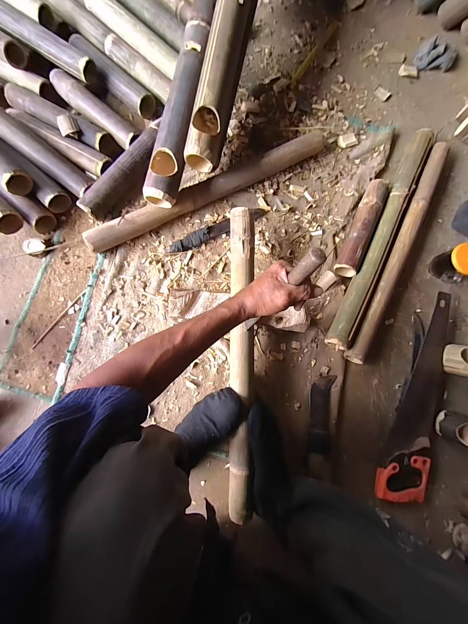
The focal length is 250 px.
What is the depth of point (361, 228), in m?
0.622
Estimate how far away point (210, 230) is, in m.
0.627
